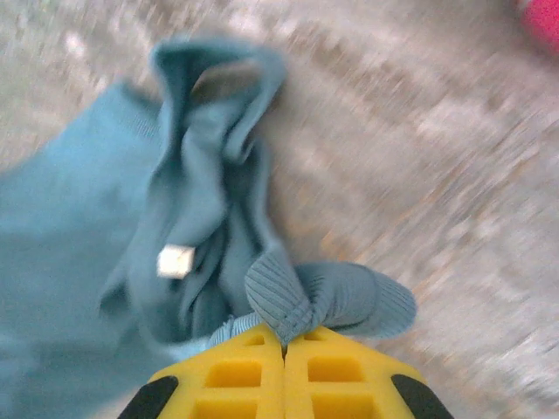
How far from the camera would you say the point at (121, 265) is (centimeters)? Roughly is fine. About 23 centimeters.
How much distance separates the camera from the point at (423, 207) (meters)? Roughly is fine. About 0.21 meters.
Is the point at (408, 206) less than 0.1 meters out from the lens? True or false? False.
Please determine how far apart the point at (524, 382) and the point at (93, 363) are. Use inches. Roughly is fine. About 10 inches.
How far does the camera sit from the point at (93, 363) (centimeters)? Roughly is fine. About 22 centimeters.
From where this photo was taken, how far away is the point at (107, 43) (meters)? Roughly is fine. About 0.29 meters.
